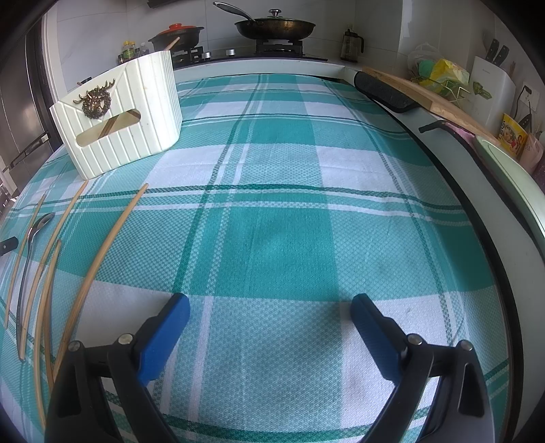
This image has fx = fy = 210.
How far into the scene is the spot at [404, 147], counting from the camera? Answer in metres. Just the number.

0.232

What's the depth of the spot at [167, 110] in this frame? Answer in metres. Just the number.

0.192

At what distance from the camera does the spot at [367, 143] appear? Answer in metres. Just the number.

0.227

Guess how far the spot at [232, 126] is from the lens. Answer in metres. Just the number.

0.249

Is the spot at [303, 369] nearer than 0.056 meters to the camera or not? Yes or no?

No

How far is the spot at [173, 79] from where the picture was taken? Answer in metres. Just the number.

0.213

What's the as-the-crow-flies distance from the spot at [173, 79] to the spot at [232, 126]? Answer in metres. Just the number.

0.122

